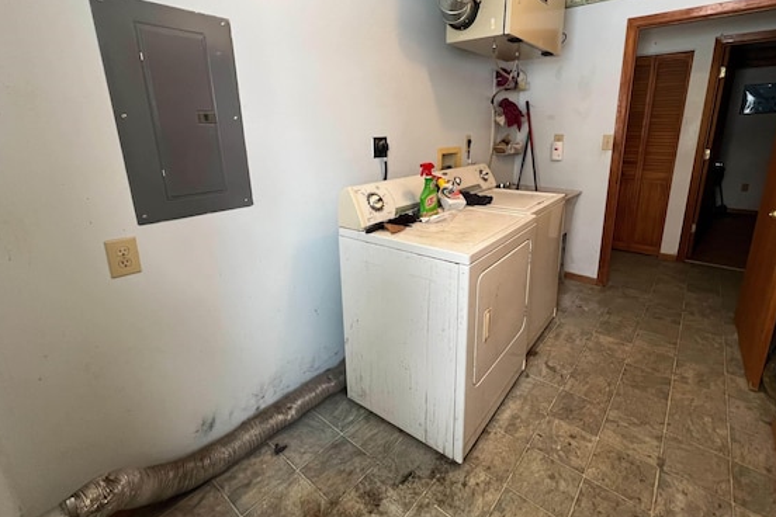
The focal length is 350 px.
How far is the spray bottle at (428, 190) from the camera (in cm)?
171.4
